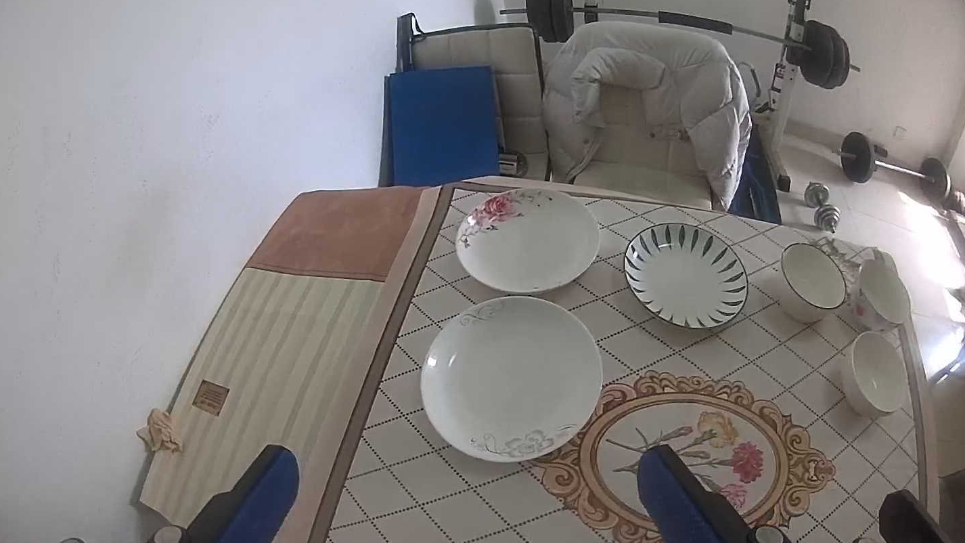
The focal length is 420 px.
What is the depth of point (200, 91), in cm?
49.4
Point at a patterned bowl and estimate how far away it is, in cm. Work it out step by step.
Position in the image: (513, 372)
Edge pixels: (421, 399), (600, 359)
Size in pixels = sqrt((600 - 421)**2 + (399 - 359)**2) = 183 px
Physical size ~ 20.7 cm
Distance = focal length * physical size / size in pixels = 420 * 20.7 / 183 = 47.5 cm
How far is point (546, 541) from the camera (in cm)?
37.4
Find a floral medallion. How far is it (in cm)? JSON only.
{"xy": [746, 451], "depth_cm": 36.9}
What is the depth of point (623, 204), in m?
0.594
